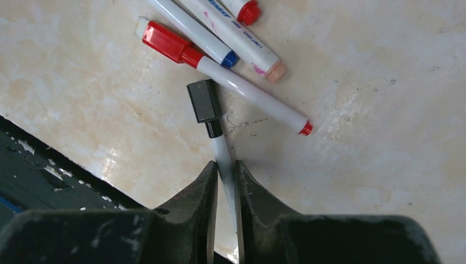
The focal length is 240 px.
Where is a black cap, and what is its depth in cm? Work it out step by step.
Pixel: (201, 89)
Edges: (199, 81), (214, 137)
Size in pixels = √((214 - 199)² + (137 - 81)²) = 58 px
Physical size ≈ 3.3 cm
Distance from the camera = focal length · physical size / size in pixels = 240 · 3.3 / 58 = 13.7 cm
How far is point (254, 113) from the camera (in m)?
0.14
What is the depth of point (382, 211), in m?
0.14
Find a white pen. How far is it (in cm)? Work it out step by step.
Pixel: (159, 38)
Edges: (138, 25), (311, 128)
Size in pixels = √((311 - 138)² + (128 - 25)²) = 201 px
Physical size ≈ 11.7 cm
Distance from the camera = focal length · physical size / size in pixels = 240 · 11.7 / 201 = 14.0 cm
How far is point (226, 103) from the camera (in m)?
0.14
